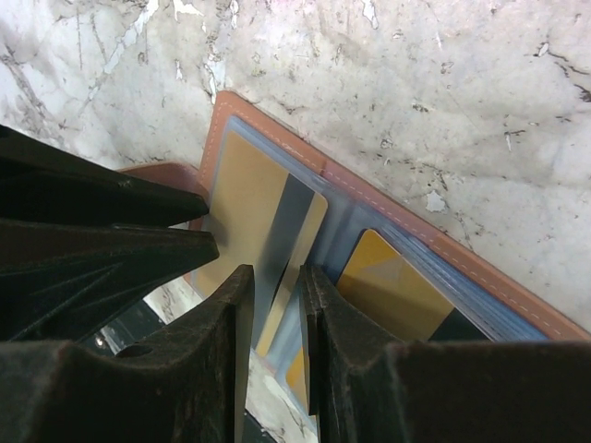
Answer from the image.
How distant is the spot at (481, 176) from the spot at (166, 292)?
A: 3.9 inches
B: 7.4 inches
B
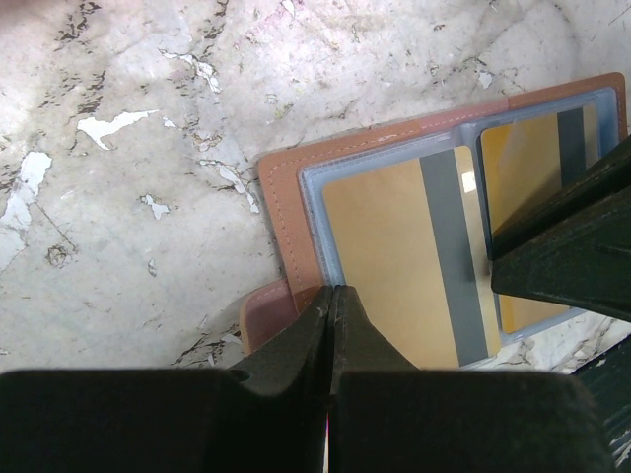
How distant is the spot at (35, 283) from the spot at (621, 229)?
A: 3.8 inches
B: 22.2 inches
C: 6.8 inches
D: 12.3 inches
C
